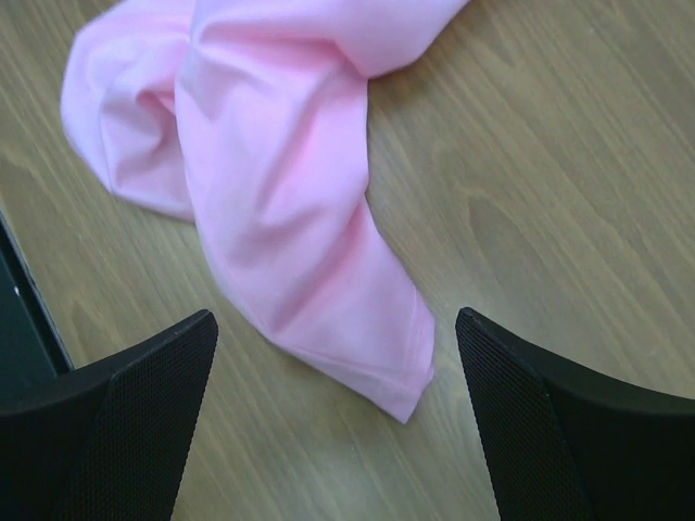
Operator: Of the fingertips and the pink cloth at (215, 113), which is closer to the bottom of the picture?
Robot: the fingertips
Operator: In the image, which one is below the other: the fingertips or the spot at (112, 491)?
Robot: the spot at (112, 491)
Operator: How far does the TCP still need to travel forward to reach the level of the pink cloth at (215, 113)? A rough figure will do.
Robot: 4 in
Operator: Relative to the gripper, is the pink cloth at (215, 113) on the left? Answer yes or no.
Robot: yes
